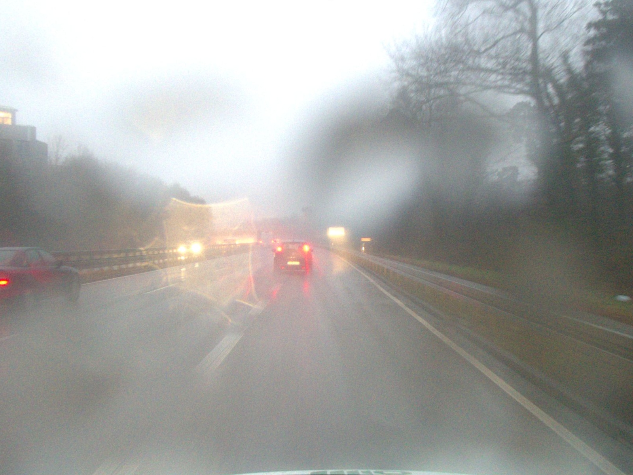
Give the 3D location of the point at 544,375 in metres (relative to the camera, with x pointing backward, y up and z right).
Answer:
(-7.20, -1.49, 2.59)

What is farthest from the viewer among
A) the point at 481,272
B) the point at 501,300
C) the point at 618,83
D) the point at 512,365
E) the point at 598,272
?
the point at 481,272

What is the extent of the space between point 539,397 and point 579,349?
136 cm

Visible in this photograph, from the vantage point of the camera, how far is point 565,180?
29298mm

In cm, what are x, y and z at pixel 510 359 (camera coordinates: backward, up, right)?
(-839, -154, 256)

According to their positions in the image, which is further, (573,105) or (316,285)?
(573,105)

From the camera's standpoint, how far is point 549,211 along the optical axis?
30.9 meters

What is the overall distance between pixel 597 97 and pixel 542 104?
3.13 metres

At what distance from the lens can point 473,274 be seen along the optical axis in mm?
29114

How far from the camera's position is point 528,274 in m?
26.6

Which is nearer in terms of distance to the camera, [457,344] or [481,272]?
[457,344]

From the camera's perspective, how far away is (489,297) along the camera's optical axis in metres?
15.2

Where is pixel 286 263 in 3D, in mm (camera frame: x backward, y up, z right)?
(-26102, -1012, -1213)

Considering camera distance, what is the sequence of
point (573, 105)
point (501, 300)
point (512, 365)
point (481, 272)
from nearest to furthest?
point (512, 365)
point (501, 300)
point (481, 272)
point (573, 105)

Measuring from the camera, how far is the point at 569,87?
3226 cm

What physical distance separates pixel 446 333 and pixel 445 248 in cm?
3562

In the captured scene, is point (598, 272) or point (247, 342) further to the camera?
point (598, 272)

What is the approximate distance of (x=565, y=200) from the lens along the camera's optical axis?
2937 centimetres

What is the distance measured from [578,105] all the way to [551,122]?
7.07 feet

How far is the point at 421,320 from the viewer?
1244cm

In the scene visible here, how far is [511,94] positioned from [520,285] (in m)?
12.5

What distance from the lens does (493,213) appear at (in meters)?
39.7

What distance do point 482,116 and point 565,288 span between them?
1508cm
